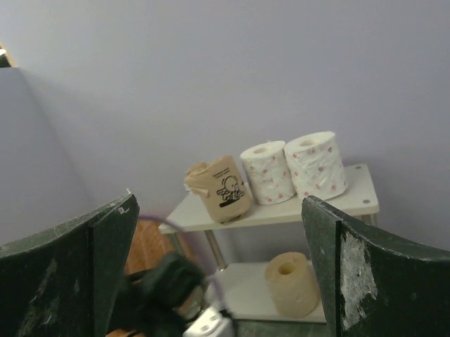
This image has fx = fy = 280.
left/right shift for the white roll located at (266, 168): 7.8 cm right
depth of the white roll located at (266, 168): 58.5 cm
